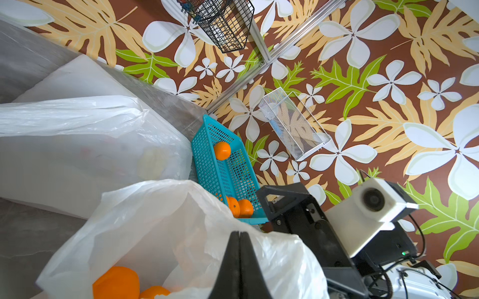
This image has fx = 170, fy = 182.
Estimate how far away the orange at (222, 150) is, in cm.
66.1
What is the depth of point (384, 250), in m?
0.21
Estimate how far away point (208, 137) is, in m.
0.52
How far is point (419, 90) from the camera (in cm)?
56.5
